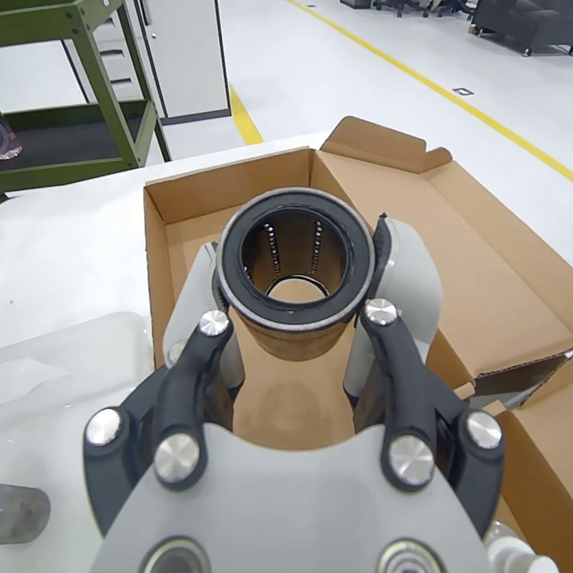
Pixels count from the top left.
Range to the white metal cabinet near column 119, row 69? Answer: 61.9 inches
